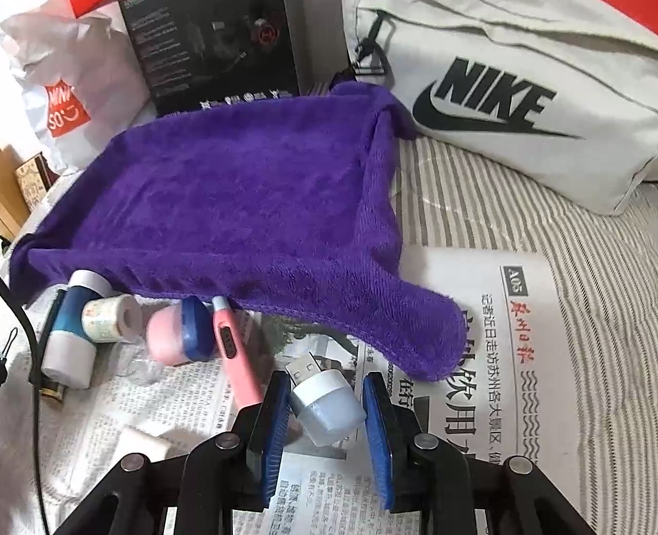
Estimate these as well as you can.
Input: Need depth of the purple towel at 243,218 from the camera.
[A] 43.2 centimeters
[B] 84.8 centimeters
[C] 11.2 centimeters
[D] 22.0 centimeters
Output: D
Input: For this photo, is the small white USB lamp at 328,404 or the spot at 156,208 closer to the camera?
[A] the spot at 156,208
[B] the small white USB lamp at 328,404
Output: B
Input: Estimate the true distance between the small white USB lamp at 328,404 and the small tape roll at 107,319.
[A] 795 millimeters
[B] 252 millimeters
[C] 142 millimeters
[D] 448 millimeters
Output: C
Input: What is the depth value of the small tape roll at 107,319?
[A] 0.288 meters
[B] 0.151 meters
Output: B
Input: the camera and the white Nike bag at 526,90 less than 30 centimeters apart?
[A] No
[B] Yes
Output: B
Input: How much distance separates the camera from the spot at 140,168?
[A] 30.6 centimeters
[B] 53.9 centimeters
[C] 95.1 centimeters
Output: A
